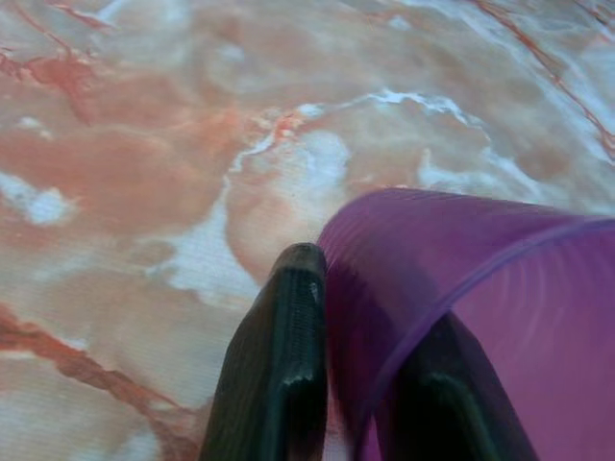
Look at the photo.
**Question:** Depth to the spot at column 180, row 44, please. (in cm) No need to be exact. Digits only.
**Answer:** 23

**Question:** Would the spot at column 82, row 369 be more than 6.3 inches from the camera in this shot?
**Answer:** No

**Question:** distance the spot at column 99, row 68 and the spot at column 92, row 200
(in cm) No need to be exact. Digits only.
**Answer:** 9

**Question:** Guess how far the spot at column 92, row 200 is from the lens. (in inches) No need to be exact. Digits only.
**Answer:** 6

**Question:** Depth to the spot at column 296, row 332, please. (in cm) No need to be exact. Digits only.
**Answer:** 6

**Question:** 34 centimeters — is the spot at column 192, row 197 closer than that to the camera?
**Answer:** Yes

